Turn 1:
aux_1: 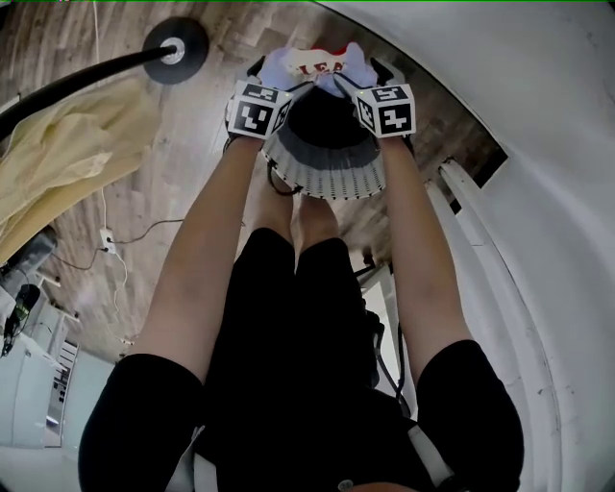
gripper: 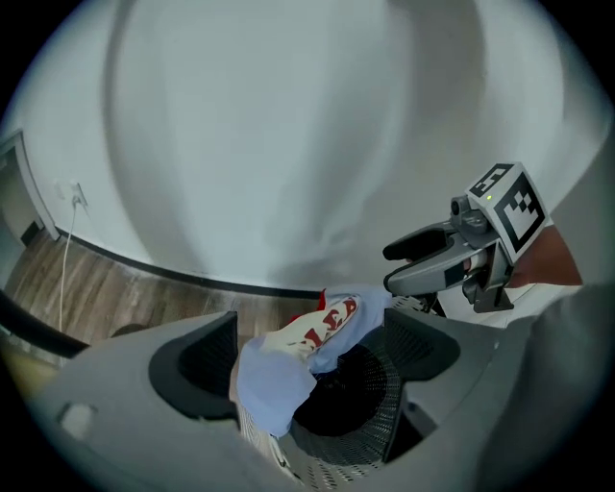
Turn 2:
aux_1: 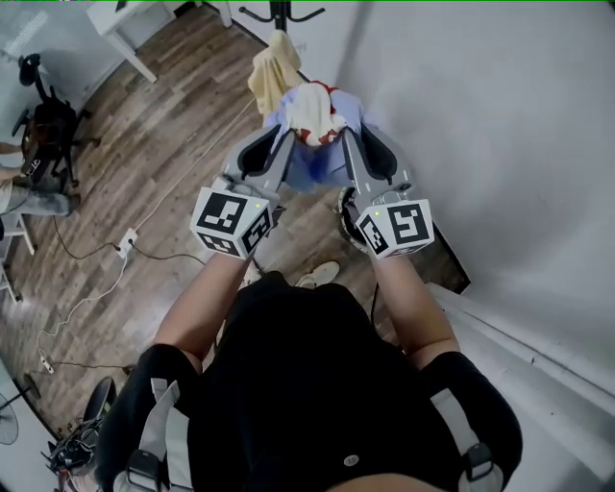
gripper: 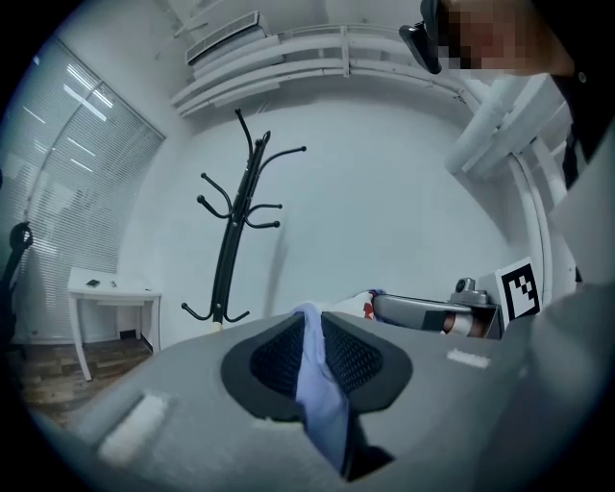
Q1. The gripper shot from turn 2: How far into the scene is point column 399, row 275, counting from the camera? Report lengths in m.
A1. ~0.629 meters

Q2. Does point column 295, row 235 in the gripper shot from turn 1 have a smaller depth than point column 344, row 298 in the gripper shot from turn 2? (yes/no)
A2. Yes

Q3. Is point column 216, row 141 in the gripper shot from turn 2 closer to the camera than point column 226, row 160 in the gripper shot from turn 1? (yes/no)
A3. No

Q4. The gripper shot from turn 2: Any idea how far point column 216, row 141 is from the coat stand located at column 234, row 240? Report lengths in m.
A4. ~1.499 meters

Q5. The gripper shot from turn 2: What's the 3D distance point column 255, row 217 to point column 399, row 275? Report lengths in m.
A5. ~0.857 meters

